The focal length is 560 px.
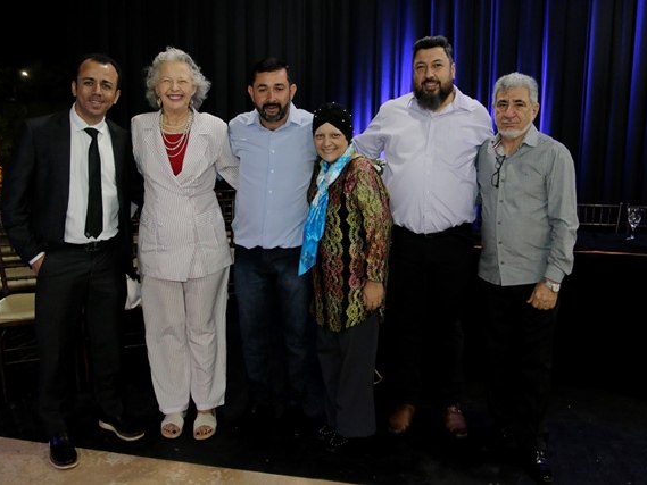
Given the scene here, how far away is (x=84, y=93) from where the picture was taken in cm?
221

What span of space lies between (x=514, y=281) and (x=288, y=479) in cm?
119

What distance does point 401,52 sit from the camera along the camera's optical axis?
692 cm

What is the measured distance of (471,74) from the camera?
22.0ft

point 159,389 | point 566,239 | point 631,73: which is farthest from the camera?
point 631,73

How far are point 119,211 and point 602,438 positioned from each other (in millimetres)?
2351

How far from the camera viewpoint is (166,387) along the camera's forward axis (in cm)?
254

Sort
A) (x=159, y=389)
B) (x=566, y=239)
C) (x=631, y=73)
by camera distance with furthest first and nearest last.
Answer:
(x=631, y=73) > (x=159, y=389) > (x=566, y=239)

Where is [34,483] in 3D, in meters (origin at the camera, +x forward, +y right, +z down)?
(2.18, -1.13, 0.94)

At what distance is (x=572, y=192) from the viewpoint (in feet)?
6.89

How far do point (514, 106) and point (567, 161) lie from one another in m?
0.29

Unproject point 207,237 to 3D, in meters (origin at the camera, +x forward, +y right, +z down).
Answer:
(2.40, -0.50, -0.02)

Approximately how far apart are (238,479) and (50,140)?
4.99ft

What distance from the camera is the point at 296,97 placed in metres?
7.14

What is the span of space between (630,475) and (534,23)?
5434mm

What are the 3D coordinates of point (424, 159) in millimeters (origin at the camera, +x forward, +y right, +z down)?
(2380, 431, -354)

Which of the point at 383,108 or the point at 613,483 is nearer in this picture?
the point at 613,483

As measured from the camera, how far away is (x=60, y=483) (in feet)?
7.13

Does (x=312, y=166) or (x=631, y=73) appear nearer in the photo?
(x=312, y=166)

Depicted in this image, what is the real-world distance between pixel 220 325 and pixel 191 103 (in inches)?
39.7

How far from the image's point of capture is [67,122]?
2235 millimetres

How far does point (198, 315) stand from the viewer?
2.48 meters

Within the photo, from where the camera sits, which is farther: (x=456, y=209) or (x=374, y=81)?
(x=374, y=81)
